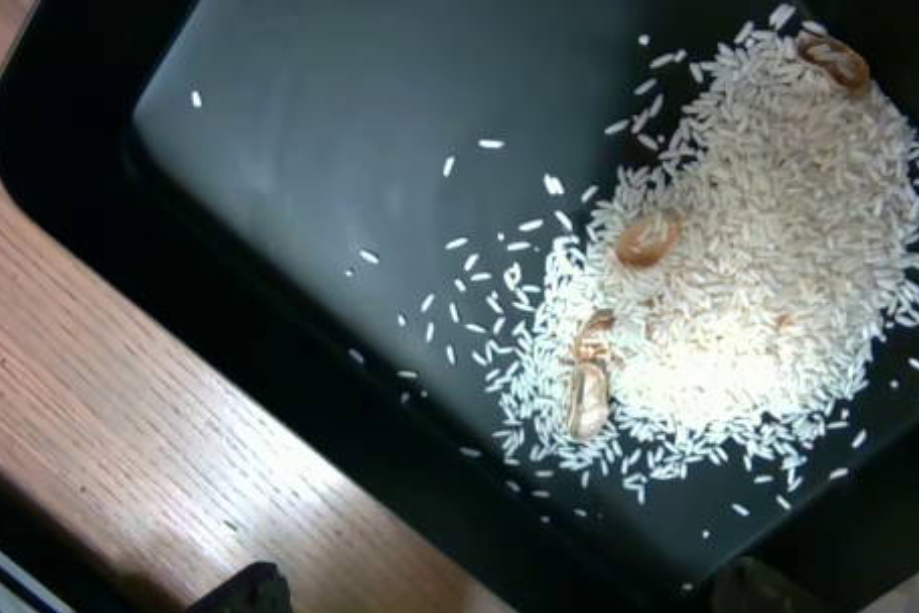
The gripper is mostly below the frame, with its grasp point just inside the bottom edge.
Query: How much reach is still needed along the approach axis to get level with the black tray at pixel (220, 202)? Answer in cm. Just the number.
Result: 13.6
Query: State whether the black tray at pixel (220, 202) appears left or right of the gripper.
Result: left
